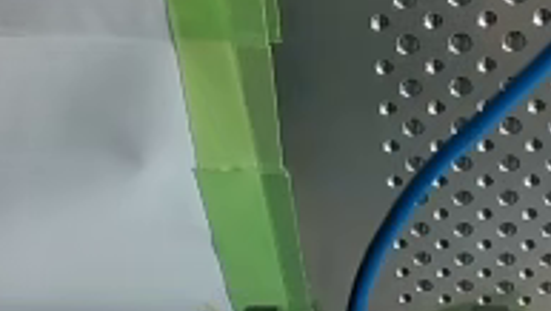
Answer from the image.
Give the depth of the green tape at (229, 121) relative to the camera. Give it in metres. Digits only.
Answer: 0.375
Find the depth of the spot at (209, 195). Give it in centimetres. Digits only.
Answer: 40.5
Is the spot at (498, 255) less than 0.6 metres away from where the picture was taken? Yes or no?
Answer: yes
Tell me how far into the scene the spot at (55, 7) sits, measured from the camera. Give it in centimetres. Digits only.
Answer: 35.7
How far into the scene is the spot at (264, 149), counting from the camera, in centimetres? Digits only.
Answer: 38.2
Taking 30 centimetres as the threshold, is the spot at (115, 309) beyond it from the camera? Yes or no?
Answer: yes
